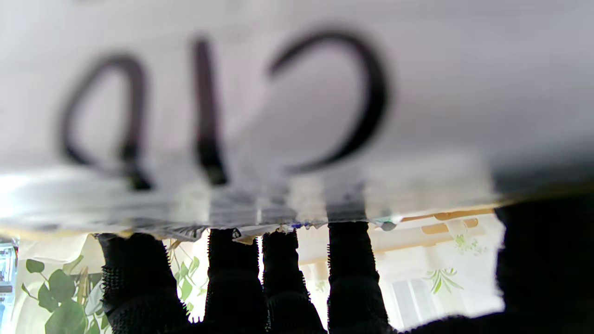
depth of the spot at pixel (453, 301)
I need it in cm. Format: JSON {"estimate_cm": 55.6}
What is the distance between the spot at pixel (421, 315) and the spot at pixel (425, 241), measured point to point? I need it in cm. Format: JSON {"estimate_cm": 16.3}
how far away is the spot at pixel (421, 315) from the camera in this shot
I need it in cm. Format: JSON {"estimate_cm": 54.6}
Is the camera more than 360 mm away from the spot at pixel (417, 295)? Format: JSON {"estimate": true}
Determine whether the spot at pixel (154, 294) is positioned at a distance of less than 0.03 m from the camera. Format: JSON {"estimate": false}
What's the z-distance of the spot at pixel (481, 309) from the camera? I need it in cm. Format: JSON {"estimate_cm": 54.9}
